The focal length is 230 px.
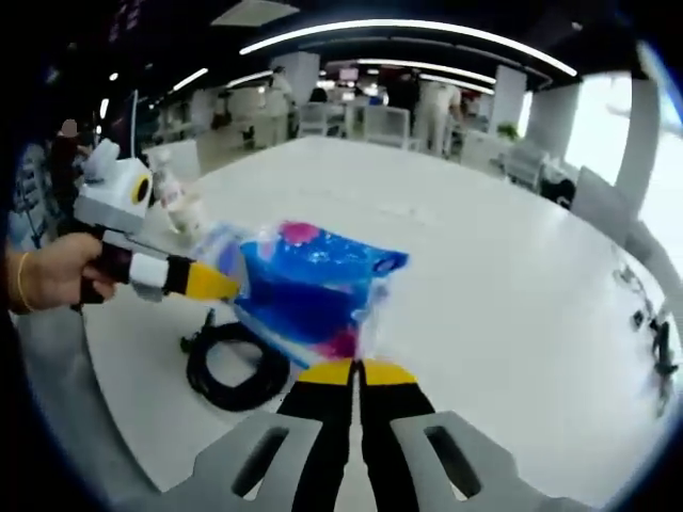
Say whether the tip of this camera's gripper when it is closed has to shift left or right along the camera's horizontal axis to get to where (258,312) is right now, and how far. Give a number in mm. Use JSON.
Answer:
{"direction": "left", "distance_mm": 87}

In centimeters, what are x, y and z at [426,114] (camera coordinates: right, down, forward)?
(82.6, -164.2, 207.9)

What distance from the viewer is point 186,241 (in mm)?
334

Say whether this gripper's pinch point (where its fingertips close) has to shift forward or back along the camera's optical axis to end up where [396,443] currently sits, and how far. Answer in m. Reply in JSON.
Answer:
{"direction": "back", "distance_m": 0.081}

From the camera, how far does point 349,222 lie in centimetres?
41.2

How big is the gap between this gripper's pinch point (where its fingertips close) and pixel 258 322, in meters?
0.096

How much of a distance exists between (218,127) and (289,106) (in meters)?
2.125

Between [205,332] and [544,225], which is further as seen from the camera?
[544,225]

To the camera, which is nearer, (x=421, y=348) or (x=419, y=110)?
(x=421, y=348)

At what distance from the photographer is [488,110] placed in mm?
3594

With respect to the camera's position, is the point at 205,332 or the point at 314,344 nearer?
the point at 314,344

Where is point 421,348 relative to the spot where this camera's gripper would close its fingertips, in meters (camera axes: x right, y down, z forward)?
(0.063, 0.042, 0.100)

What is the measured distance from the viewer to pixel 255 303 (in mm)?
169

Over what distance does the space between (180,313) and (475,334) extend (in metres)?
0.384

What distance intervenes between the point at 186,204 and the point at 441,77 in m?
5.584

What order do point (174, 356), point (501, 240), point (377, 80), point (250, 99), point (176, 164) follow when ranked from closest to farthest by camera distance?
point (174, 356) → point (501, 240) → point (176, 164) → point (377, 80) → point (250, 99)

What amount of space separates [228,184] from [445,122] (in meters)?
2.448

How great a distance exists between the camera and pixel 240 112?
3.458m

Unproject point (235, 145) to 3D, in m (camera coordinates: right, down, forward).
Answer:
(-2.366, -2.298, 3.677)

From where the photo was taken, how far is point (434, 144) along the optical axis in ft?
7.367

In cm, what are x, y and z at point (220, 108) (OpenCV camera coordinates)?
(-281.6, -322.0, 337.2)

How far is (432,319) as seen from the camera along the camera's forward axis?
258 millimetres

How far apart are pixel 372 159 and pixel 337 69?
9.981 ft

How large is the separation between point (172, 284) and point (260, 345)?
4.64 inches

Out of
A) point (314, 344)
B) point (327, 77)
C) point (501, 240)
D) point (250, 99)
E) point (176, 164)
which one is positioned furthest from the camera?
point (250, 99)

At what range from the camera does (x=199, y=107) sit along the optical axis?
3.079m

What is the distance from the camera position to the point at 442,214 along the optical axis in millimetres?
457
